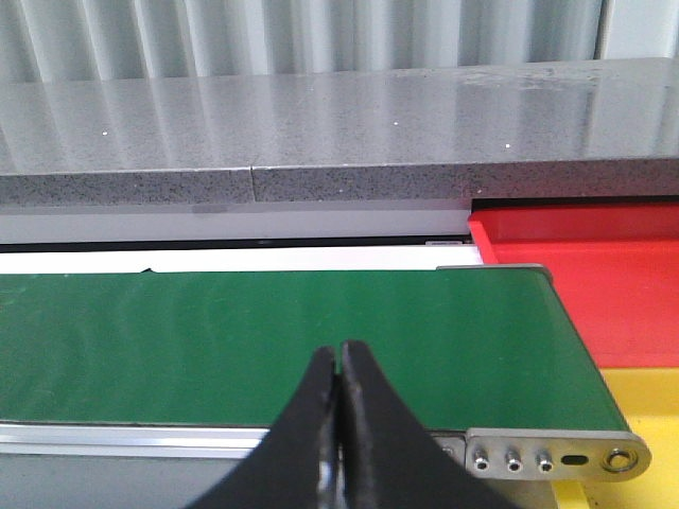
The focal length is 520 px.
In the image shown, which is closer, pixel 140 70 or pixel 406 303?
pixel 406 303

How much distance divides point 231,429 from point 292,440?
7.45 inches

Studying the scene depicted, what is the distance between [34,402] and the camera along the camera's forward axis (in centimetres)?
27.4

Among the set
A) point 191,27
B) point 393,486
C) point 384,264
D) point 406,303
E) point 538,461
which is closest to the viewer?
point 393,486

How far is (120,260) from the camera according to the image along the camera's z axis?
1.750ft

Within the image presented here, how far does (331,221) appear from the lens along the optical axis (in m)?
0.558

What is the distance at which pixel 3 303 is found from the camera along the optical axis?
1.193 ft

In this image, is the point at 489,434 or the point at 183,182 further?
the point at 183,182

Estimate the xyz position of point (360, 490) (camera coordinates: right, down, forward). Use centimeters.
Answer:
(0.2, 3.4, 7.1)

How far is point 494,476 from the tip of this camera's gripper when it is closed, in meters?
0.157

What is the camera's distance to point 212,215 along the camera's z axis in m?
0.572

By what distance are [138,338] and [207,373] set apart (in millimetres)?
61

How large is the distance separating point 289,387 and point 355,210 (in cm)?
30.0

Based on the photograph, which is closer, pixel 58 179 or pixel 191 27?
pixel 58 179

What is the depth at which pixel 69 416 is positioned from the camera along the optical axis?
264 millimetres

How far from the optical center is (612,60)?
0.940m

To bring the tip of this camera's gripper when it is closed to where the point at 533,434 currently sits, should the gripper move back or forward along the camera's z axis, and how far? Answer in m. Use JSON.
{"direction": "forward", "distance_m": 0.115}

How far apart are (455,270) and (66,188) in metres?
0.419

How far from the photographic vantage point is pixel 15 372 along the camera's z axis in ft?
0.973

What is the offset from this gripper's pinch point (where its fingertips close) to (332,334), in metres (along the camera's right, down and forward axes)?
(-0.007, 0.023, 0.195)

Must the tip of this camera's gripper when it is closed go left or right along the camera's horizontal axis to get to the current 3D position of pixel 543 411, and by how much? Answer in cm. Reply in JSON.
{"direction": "right", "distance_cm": 9.4}

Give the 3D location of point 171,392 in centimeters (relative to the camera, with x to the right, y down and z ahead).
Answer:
(-9.0, 7.9, 27.4)

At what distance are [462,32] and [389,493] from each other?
1.018 m

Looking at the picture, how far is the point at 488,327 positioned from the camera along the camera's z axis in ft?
1.020

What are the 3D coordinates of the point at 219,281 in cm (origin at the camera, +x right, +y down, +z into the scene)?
(-8.9, 2.7, 37.3)

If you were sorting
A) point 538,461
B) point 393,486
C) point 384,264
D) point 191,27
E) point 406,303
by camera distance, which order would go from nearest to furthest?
point 393,486
point 538,461
point 406,303
point 384,264
point 191,27

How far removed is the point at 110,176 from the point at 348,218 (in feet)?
0.817
